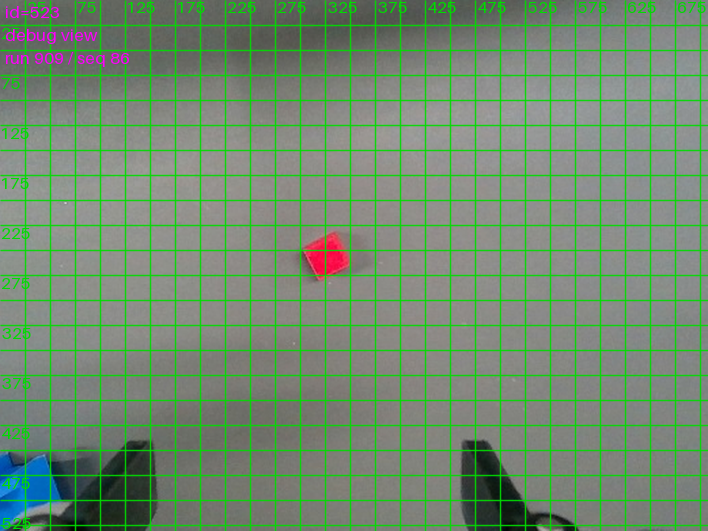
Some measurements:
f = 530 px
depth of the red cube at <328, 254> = 56 centimeters.
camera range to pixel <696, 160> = 56 centimeters.
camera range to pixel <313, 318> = 58 centimeters.
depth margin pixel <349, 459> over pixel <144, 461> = 47 centimeters.
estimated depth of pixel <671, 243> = 57 centimeters.
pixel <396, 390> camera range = 60 centimeters.
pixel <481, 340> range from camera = 59 centimeters.
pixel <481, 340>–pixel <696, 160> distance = 29 centimeters.
